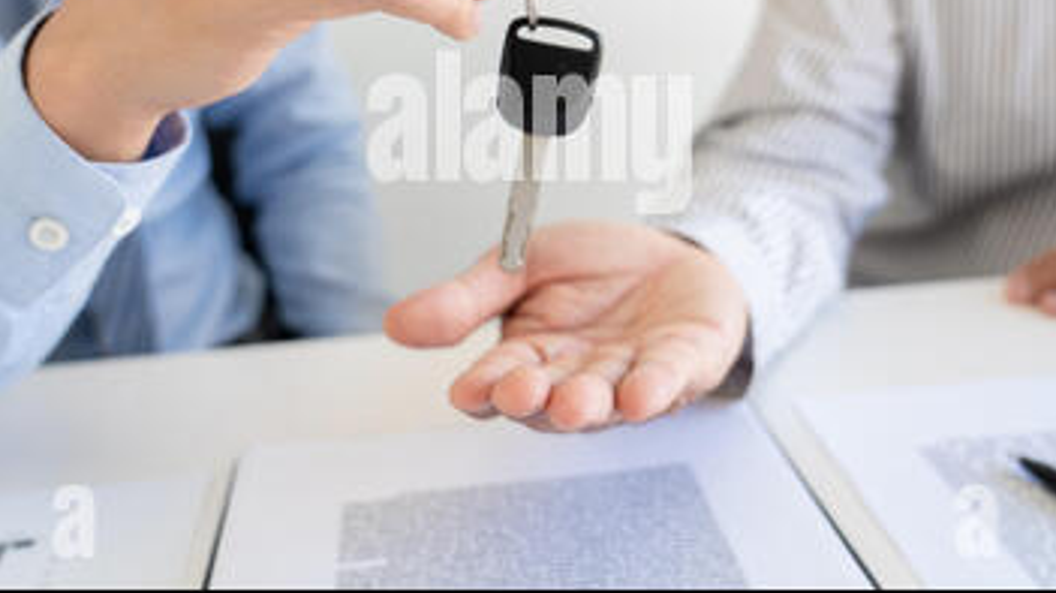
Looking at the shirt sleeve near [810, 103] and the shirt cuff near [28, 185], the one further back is the shirt sleeve.
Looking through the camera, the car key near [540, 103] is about 16 in away.
